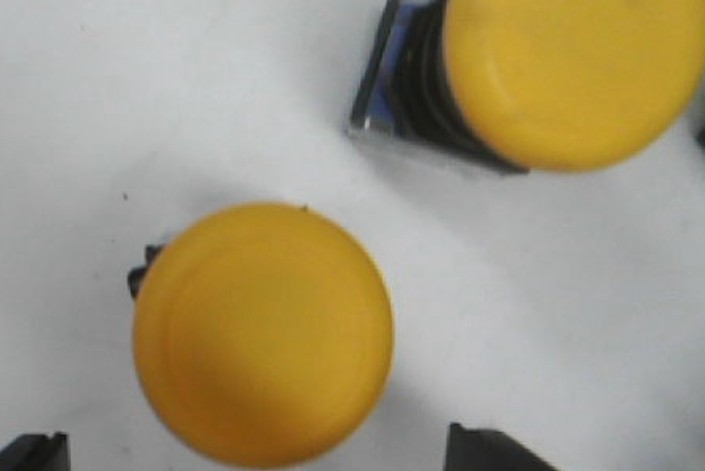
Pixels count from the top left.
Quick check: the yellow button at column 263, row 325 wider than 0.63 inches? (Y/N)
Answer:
Y
